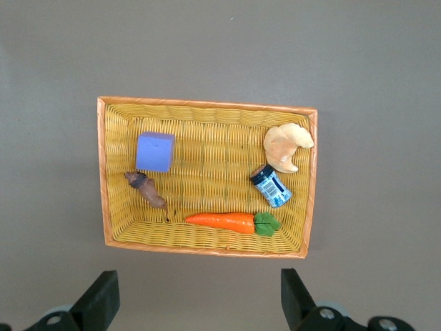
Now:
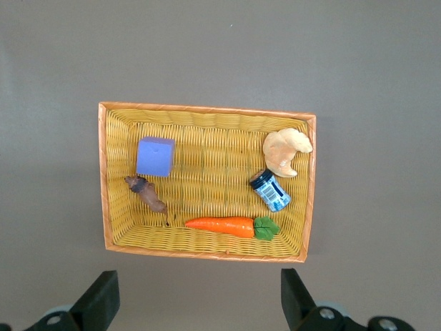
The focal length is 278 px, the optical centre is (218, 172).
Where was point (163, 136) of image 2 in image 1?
[163, 132]
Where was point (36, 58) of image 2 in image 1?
[33, 52]
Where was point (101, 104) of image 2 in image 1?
[99, 98]
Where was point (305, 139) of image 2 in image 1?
[306, 134]
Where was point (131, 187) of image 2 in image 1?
[130, 183]
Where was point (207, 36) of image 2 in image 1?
[207, 30]
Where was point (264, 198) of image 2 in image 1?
[265, 194]
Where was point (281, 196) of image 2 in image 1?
[282, 192]
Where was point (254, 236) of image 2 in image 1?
[255, 232]
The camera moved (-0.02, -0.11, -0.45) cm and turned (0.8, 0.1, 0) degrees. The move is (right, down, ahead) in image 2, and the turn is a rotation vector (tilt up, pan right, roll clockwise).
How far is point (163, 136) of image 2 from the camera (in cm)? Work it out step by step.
Same point in image 1: (163, 132)
Lens distortion: small
With the camera's turn undone = (163, 132) rotated by (-0.8, -0.1, 0) degrees = (163, 136)
Shift in x = 163 − 163 = 0 px, too small to triangulate
Estimated depth ≈ 56.1 cm
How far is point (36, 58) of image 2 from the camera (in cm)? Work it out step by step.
Same point in image 1: (33, 52)
Lens distortion: small
With the camera's turn undone = (33, 52) rotated by (-0.8, -0.1, 0) degrees = (33, 56)
Shift in x = 33 − 36 = -3 px, too small to triangulate
Estimated depth ≈ 54.8 cm
